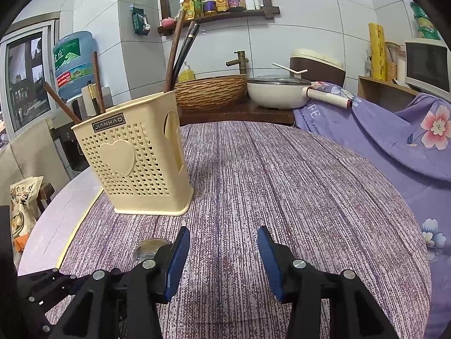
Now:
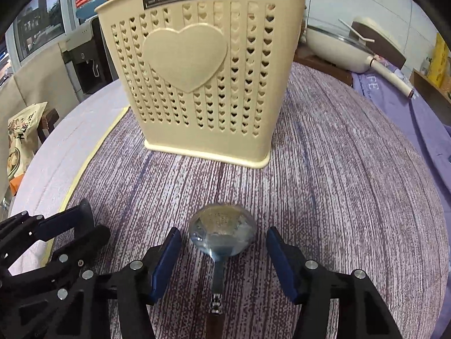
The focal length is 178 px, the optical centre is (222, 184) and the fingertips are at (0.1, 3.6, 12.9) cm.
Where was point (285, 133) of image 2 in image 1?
[204, 187]
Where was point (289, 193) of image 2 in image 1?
[198, 227]
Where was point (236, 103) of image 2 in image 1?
[150, 178]
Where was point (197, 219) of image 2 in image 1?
[137, 247]
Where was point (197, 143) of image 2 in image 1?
[142, 205]
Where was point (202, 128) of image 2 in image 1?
[140, 195]
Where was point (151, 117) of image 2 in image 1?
[114, 192]
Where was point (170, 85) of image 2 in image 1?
[117, 173]
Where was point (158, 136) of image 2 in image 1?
[120, 203]
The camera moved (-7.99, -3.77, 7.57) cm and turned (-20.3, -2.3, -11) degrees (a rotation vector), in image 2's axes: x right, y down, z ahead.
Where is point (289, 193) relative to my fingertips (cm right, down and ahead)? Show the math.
Same point in image 1: (198, 227)
Lens distortion: small
With the camera's turn undone = (198, 227) rotated by (20.3, 2.3, 11) degrees = (204, 159)
Parallax in x = 204 - 289 = -85 px
Pixels from centre = 204 - 222 = -18 px
Depth = (focal length · move right - pixels from centre · move ahead) / parallax = (178 · (-7.99) - (-18) · 7.57) / (-85) = (-1422.22 - (-136.26)) / (-85) = -1285.96 / (-85) = 15.1 cm
Right of the camera ≈ 6.0 cm
Down from the camera ≈ 0.9 cm
Offset = (right, down, depth) - fingertips = (6.0, 0.9, 15.1) - (0.1, 3.6, 12.9) = (5.9, -2.7, 2.2) cm
Would the fingertips close on that exact spot? no
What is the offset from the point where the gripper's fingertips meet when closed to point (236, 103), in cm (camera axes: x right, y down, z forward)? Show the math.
Same point in image 1: (150, 178)
Lens distortion: too large to triangulate
Depth by eye ≈ 11.3 cm
Right of the camera ≈ 0.9 cm
Down from the camera ≈ -5.5 cm
Offset = (right, down, depth) - fingertips = (0.9, -5.5, 11.3) - (0.1, 3.6, 12.9) = (0.8, -9.1, -1.6) cm
Would the fingertips close on that exact spot? no
